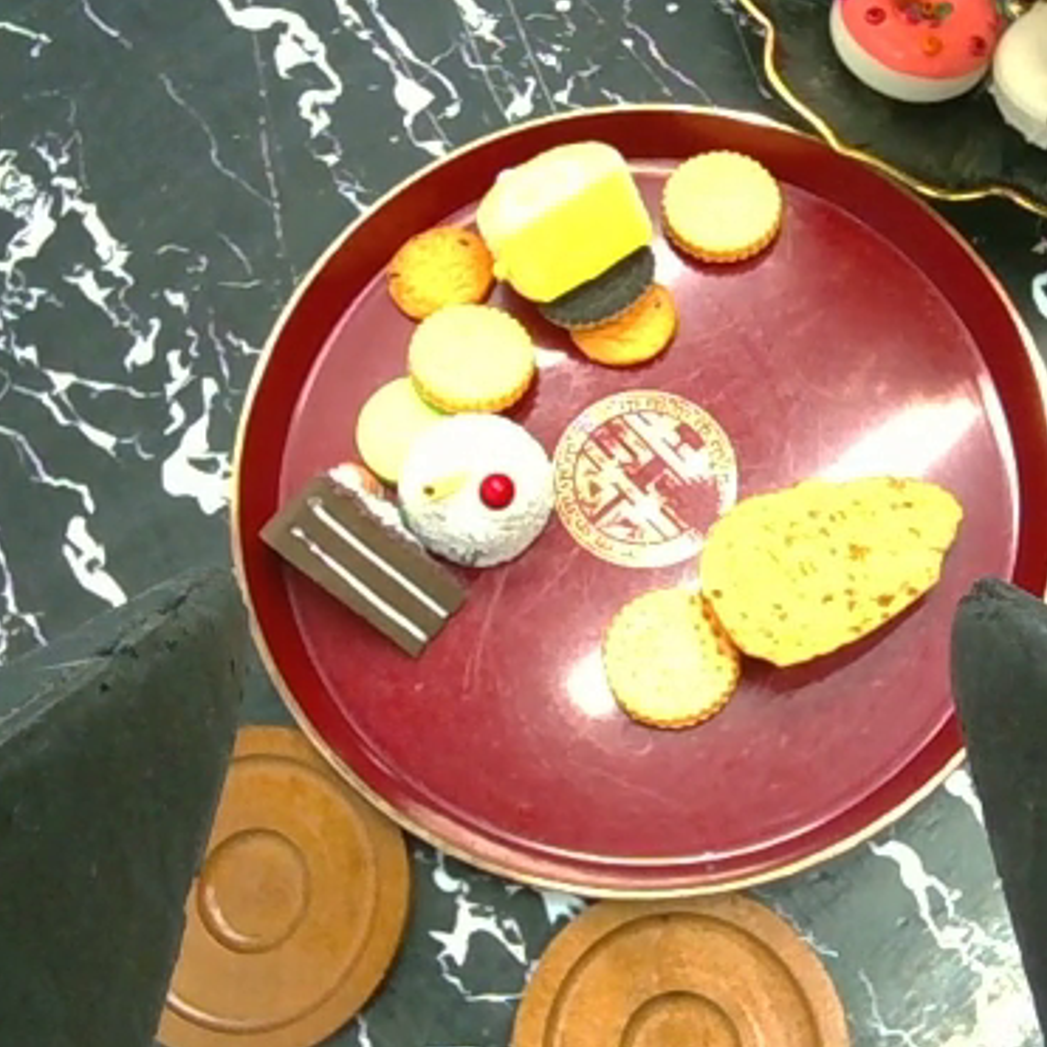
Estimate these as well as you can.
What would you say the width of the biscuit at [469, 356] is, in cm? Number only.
4.8
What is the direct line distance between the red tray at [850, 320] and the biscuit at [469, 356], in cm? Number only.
14.9
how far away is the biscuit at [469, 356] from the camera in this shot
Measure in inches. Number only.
18.4
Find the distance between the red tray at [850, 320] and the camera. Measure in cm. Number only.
48.1
